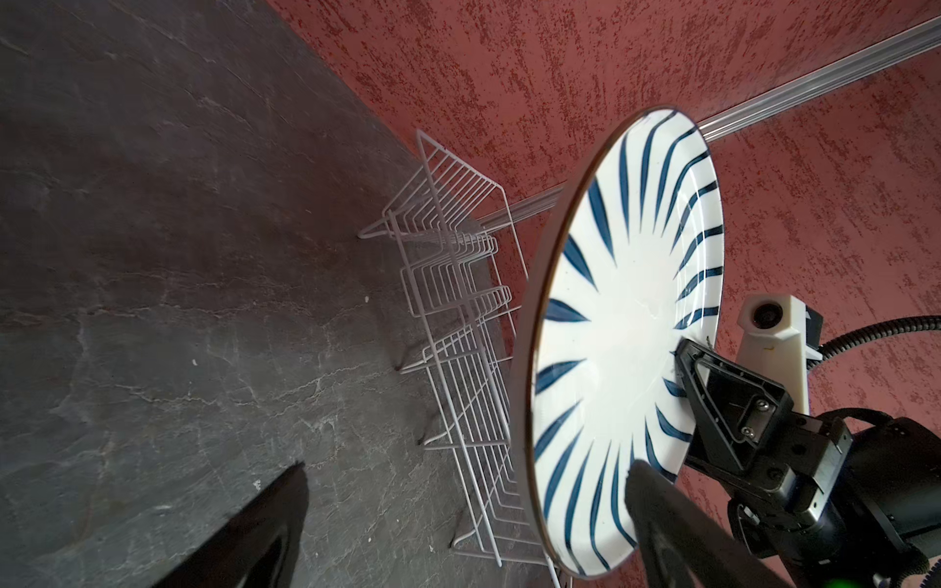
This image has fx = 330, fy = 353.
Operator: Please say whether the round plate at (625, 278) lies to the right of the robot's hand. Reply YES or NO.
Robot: YES.
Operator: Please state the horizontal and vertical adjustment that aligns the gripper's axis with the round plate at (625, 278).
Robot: Right: 7.5 cm; up: 2.5 cm.
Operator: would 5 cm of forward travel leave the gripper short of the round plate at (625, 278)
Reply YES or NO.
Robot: YES.
